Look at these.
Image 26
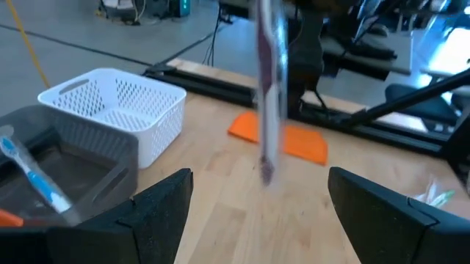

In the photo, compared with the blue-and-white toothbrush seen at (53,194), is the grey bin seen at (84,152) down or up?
Up
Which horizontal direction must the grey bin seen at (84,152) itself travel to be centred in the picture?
Right
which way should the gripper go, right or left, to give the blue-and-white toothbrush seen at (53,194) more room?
Right
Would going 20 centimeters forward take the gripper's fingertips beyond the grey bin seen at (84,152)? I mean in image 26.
No
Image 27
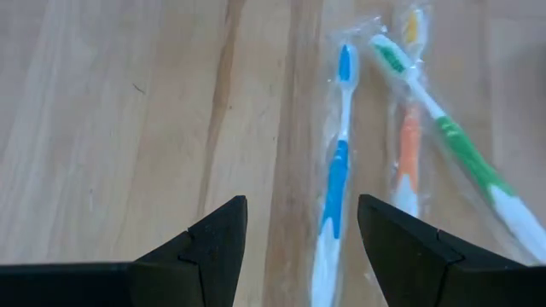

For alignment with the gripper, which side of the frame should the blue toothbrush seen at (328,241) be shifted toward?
Left
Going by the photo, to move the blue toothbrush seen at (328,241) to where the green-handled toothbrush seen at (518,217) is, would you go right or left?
Right
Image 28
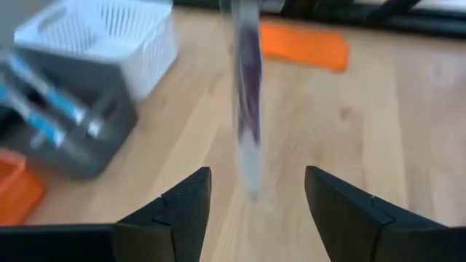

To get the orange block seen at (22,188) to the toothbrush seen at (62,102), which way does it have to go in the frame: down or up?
Up
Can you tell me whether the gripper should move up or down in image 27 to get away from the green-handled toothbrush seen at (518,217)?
Up
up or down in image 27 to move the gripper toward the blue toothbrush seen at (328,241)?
Down
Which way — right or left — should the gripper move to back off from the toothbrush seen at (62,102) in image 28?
Right
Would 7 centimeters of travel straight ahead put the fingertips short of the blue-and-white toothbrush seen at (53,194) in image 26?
Yes
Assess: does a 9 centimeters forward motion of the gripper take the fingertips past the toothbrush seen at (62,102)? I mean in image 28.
No
